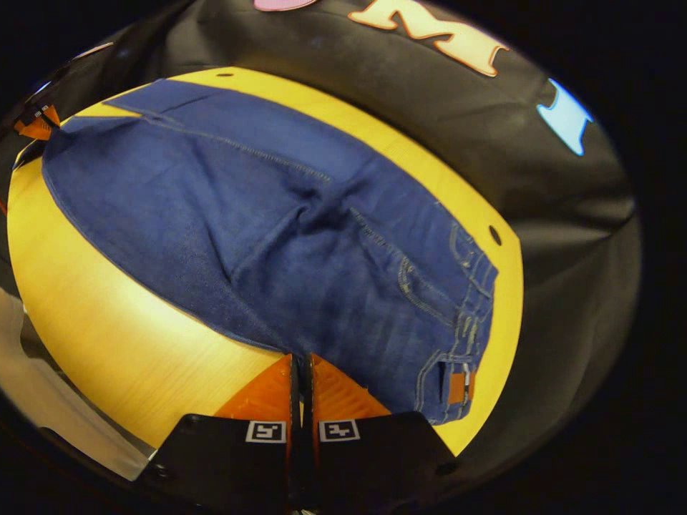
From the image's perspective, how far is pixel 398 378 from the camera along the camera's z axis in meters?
0.188

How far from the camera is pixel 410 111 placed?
1.218 ft

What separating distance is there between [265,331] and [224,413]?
95mm

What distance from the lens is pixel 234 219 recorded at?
0.186 m

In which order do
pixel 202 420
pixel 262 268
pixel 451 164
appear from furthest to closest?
pixel 451 164, pixel 262 268, pixel 202 420

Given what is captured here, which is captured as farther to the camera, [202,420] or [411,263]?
[411,263]

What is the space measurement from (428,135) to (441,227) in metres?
0.267

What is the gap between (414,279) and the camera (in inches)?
9.60

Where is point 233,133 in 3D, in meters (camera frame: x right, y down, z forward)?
(-0.130, -0.184, 0.227)

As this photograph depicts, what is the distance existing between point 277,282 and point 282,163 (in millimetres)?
155

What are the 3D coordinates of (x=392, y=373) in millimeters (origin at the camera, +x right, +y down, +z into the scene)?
(51, 121, 187)

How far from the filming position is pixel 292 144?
0.822 feet

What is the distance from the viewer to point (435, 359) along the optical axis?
0.211 meters

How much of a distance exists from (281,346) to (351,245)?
12.7cm

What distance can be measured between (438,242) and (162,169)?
35.0 centimetres

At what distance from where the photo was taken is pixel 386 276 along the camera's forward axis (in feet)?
0.757

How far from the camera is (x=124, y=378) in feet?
0.308

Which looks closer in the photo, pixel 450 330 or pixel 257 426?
pixel 257 426

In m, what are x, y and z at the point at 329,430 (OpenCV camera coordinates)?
(-0.001, 0.073, 0.062)

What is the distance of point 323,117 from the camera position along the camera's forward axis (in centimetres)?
34.2

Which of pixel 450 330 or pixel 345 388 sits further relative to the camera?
pixel 450 330

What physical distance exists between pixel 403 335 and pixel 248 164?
0.852ft

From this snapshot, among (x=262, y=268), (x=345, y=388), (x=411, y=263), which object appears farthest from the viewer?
(x=411, y=263)
